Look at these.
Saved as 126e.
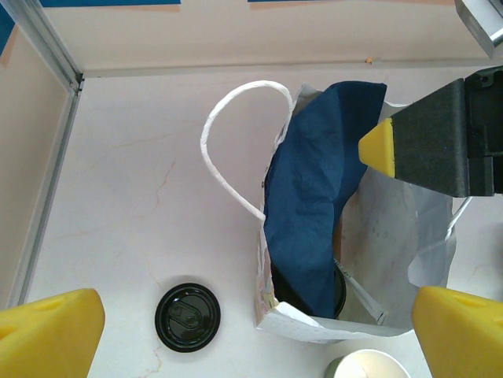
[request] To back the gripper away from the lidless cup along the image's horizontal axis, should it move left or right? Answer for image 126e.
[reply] left
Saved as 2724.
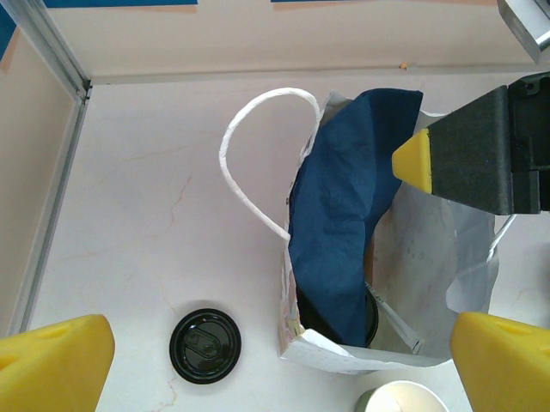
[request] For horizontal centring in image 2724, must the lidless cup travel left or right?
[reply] left
